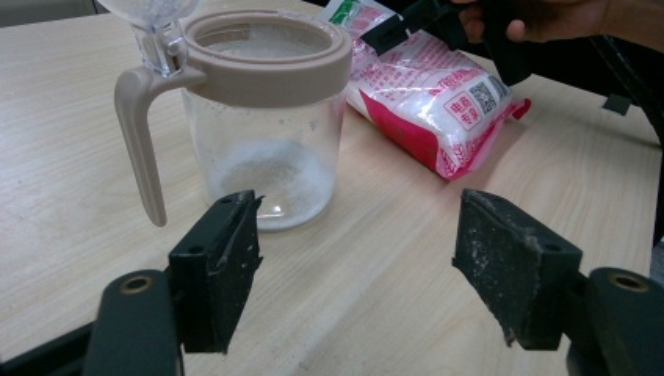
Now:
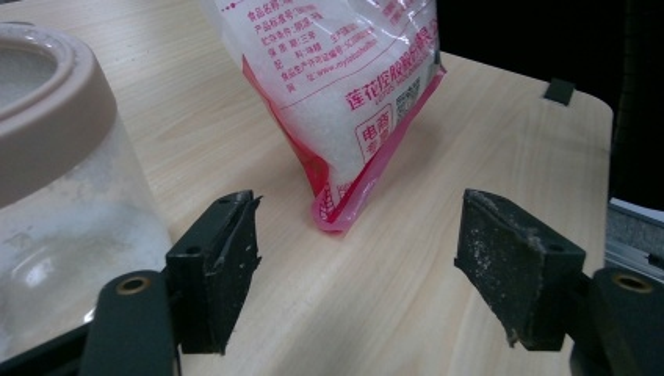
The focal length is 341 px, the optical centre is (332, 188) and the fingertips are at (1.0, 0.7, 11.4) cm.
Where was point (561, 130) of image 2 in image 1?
[618, 133]
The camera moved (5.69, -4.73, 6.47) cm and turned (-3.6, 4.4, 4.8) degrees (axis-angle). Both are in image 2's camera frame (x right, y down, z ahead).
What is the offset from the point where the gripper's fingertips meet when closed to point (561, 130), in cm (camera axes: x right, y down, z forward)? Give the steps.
In image 1: (618, 133)
Lens distortion: small
Without the rotation = (618, 133) rotated by (3.6, -4.4, -4.8) degrees = (573, 93)
Parallax in y = 93 - 130 = -37 px
Pixels from centre = 93 - 188 = -95 px
Depth = (focal length * move down - pixels from centre * move ahead) / parallax = (341 * (-4.73) - (-95) * 6.47) / (-37) = (-1612.93 - (-614.65)) / (-37) = -998.28 / (-37) = 27.0 cm
Right of the camera: about 18.4 cm
Down from the camera: about -4.6 cm
From the fingertips = (right, down, depth) - fingertips = (18.4, -4.6, 27.0) - (1.0, 0.7, 11.4) = (17.4, -5.3, 15.6) cm
Between the fingers? no
